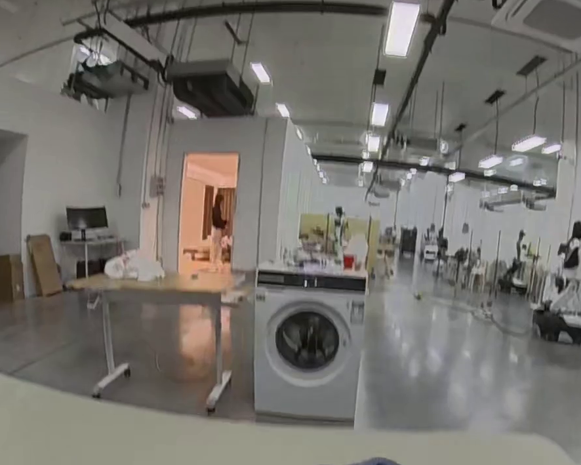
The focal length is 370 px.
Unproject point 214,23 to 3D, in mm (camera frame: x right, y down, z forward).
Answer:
(-1659, -4251, 6903)

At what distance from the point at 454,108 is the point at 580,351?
653.9cm

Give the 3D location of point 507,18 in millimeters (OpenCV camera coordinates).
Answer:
(1864, -2175, 2817)

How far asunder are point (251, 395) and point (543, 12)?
12.940 ft

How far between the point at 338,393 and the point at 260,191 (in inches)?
213.78

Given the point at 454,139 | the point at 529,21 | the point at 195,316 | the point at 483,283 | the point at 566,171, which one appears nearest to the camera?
the point at 529,21

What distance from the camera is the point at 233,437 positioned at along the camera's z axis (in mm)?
807

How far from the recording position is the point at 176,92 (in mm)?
5975

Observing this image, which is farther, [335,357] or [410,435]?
[335,357]

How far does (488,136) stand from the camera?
25.412 ft

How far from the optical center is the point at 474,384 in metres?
2.459

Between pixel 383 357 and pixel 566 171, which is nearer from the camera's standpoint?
pixel 383 357

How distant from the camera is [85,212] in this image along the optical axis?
568.0 cm

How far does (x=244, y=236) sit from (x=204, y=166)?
1739 millimetres

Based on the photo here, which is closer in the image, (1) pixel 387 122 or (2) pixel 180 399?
(2) pixel 180 399

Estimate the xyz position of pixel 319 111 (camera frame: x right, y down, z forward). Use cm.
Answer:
(60.6, -294.0, 881.6)

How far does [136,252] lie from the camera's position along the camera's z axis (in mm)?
2380

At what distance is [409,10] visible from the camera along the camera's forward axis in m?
3.398

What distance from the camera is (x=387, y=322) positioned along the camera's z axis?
4.341 m

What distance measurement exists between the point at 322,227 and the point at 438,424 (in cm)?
596.8

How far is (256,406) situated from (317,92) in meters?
8.025

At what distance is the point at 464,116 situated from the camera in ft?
26.361

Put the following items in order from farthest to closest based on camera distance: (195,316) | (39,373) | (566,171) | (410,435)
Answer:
(566,171)
(195,316)
(39,373)
(410,435)
